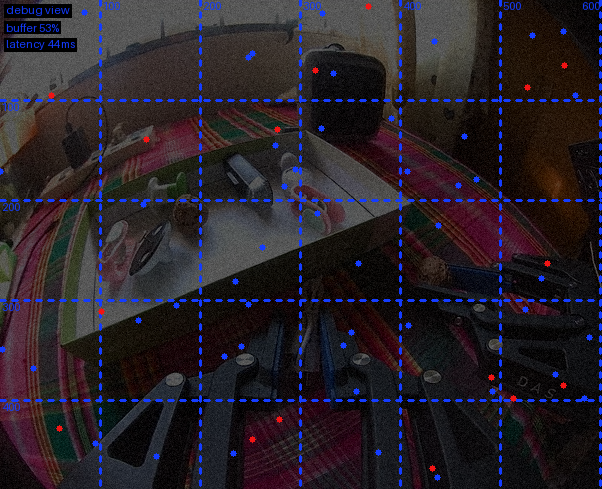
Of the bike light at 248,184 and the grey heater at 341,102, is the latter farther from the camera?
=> Yes
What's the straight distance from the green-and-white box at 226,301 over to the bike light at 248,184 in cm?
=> Approximately 9.6 centimetres
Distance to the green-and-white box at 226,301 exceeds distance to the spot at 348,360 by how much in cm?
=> Approximately 3.5 centimetres
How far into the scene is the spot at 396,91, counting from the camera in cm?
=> Approximately 37.7 centimetres
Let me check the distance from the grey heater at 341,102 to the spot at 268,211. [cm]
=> Approximately 18.0 centimetres
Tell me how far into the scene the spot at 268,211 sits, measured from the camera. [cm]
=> Approximately 18.7 centimetres
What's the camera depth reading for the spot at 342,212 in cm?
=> Approximately 17.0 centimetres
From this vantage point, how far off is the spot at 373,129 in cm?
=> Approximately 27.1 centimetres
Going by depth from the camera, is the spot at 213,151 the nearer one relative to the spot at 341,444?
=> No
